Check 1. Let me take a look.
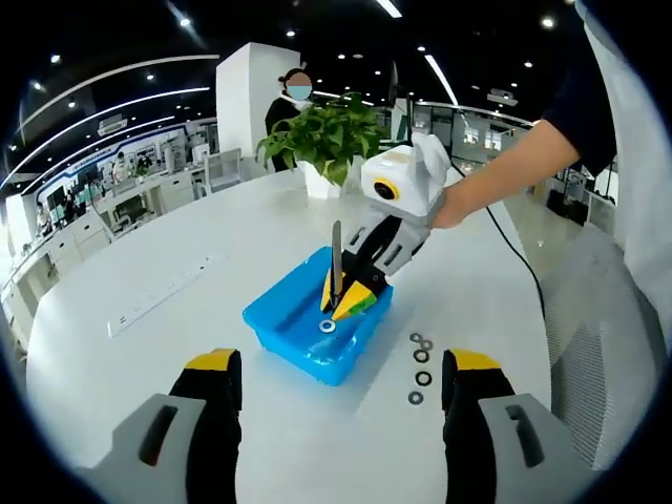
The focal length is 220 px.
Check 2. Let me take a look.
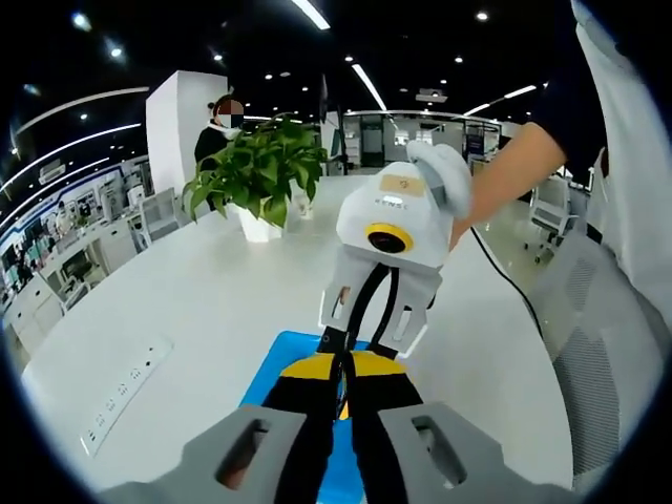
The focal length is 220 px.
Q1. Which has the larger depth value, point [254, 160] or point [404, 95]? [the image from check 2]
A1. Point [404, 95] is more distant.

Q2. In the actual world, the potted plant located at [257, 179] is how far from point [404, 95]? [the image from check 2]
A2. It comes to 5704 millimeters.

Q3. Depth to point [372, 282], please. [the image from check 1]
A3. Its depth is about 210 millimeters.

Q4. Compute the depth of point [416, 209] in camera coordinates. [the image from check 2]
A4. Roughly 109 millimeters.

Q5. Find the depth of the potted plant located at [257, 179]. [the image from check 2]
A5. Somewhere near 462 millimeters.

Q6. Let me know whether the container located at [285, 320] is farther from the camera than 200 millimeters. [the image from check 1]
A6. Yep.

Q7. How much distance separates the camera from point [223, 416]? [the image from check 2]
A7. It's 175 millimeters away.

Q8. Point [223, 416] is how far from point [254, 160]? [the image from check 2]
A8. The distance is about 474 millimeters.

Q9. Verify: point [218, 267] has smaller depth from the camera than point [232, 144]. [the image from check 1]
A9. Yep.

